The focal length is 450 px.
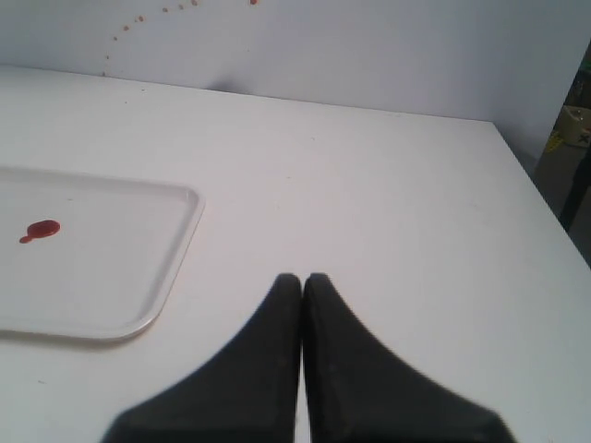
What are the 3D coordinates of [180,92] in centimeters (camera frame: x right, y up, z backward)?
(-17.4, 16.7, -69.7)

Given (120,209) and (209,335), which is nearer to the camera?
(209,335)

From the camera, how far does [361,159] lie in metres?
0.572

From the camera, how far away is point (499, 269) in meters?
0.419

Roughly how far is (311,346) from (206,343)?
24.9 centimetres

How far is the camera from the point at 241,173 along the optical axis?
0.517 meters

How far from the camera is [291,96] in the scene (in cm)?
71.3

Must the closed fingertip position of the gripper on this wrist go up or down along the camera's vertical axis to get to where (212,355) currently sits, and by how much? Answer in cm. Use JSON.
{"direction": "down", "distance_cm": 7.1}

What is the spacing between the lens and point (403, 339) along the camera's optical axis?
340 millimetres

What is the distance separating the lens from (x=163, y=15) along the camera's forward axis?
25.80 inches

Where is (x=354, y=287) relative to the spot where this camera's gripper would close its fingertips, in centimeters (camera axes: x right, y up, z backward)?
(4.8, -3.7, -26.0)

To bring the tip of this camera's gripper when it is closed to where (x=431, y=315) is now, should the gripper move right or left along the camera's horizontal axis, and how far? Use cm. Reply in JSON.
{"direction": "right", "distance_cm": 10.7}

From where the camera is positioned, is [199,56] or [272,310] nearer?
[272,310]

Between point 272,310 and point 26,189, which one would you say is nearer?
point 272,310

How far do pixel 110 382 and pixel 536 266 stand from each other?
37.2cm

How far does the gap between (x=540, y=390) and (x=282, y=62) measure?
21.02 inches

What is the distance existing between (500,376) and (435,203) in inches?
8.50

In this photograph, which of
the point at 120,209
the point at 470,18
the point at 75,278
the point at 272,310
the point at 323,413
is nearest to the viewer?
the point at 323,413

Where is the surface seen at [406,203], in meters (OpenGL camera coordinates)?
(0.122, -0.001, -0.495)

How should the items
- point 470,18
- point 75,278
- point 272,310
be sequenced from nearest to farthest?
point 272,310 → point 75,278 → point 470,18

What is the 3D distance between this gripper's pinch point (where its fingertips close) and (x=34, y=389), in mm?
241

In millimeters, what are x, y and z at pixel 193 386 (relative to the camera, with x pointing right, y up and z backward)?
(-14, -26, -65)

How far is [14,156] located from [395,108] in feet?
1.691

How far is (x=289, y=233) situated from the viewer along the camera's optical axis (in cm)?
43.3

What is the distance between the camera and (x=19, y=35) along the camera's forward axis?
2.275 feet

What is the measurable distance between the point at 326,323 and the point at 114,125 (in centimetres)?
56.3

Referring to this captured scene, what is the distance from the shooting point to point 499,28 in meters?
0.624
